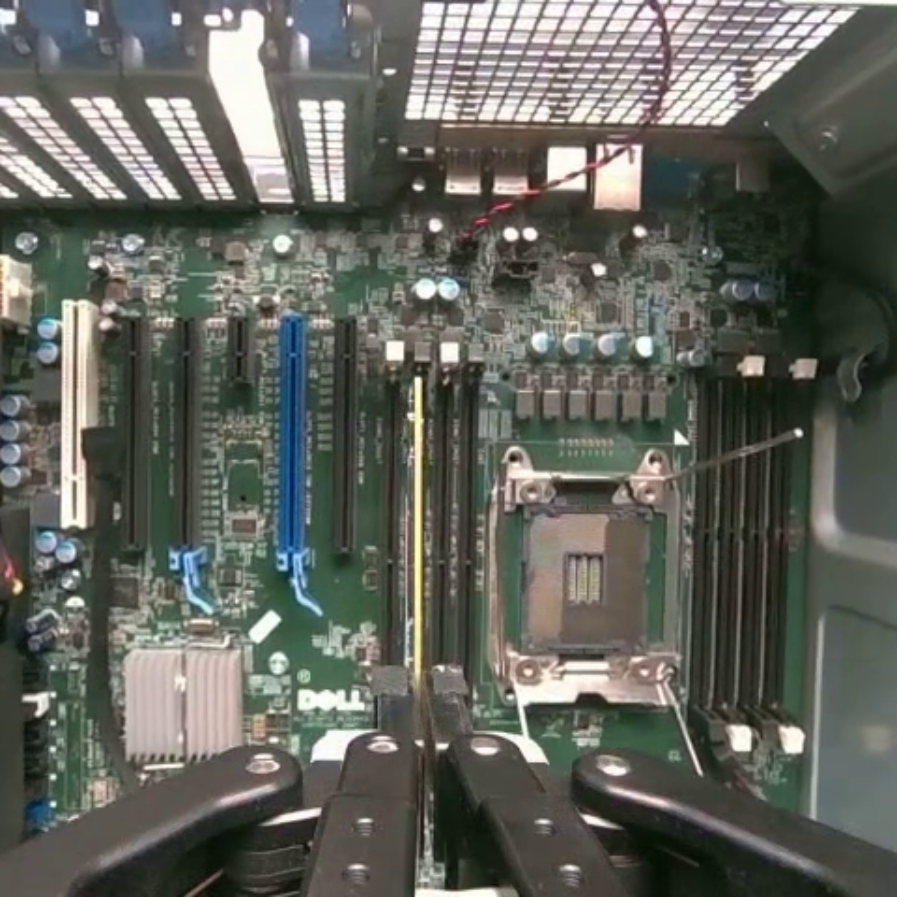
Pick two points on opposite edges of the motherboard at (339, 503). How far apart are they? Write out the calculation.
Actual size ≈ 30.9 cm
Endpoints: (33, 512), (806, 491)
Size in pixels = sqrt((806 - 33)^2 + (512 - 491)^2) = 773 px
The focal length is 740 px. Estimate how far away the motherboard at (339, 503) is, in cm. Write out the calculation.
Depth = focal length * actual size / size in pixels = 740 * 30.9 / 773 = 29.6 cm
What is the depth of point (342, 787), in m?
0.10
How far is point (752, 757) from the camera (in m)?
0.30
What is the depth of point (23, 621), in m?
0.28
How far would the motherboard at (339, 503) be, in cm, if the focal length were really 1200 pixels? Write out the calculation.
Depth = focal length * actual size / size in pixels = 1200 * 30.9 / 773 = 48.0 cm
